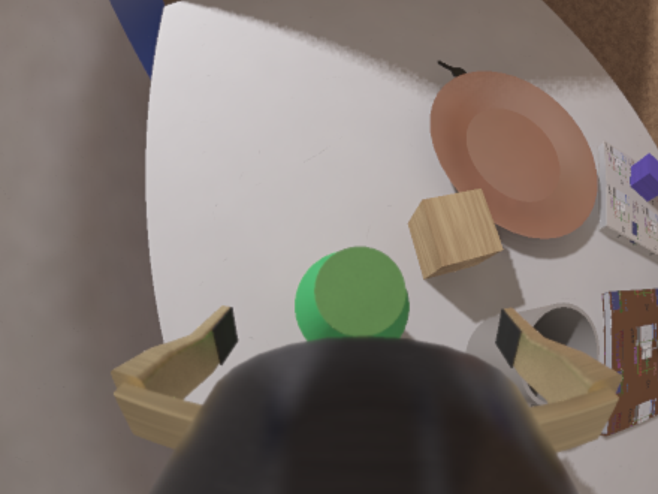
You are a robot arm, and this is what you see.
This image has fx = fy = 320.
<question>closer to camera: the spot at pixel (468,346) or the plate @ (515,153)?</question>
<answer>spot at pixel (468,346)</answer>
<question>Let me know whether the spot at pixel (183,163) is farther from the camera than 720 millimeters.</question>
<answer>No</answer>
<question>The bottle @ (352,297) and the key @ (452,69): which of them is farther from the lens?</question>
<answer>key</answer>
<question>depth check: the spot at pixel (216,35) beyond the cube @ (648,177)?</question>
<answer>Yes</answer>
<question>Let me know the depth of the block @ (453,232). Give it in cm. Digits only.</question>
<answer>23.4</answer>
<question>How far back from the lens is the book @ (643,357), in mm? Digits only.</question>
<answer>229</answer>
